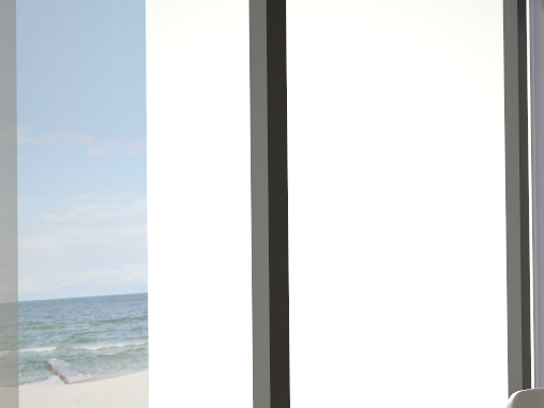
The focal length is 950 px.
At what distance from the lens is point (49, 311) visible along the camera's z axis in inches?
510

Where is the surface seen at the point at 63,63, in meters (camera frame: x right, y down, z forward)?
(-2.86, -1.92, 13.14)

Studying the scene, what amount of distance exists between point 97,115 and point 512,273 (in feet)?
35.0

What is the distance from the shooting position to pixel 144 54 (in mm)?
13742

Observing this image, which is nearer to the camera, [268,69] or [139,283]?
[268,69]

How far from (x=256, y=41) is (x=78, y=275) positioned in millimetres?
11266

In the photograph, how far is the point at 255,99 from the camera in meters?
2.30

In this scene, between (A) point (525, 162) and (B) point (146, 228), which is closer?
(A) point (525, 162)

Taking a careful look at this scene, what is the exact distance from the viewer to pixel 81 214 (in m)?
13.2

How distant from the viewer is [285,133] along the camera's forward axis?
7.63ft

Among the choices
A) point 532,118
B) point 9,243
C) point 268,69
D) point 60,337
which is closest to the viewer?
point 9,243

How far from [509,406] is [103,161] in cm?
1118

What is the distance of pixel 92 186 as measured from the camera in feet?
43.7

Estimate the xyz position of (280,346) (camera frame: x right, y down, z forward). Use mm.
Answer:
(20, 345, 2290)

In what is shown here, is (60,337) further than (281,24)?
Yes

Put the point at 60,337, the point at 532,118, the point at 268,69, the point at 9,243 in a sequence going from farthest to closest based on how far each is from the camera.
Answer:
the point at 60,337 > the point at 532,118 > the point at 268,69 > the point at 9,243

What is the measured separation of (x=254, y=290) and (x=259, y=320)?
0.24 ft

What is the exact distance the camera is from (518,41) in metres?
3.35

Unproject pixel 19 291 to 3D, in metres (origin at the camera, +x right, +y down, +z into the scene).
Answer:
(-3.36, 1.17, 12.73)

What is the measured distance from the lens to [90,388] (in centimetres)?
1320

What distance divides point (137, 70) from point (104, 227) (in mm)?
2310

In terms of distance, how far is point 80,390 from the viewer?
1314 centimetres

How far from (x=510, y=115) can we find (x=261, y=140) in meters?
1.39
